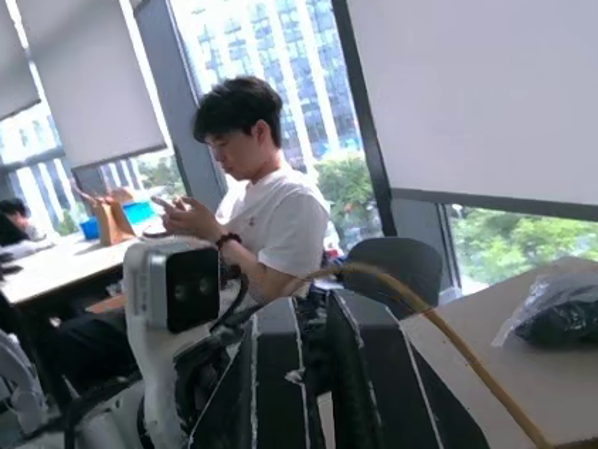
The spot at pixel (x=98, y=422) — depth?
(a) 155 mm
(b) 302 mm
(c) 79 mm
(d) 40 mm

b

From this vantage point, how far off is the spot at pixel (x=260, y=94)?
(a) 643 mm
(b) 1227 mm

b

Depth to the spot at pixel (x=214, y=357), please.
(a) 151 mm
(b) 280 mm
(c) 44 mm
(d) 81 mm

b

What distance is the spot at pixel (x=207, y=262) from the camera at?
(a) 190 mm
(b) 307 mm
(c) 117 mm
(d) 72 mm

b

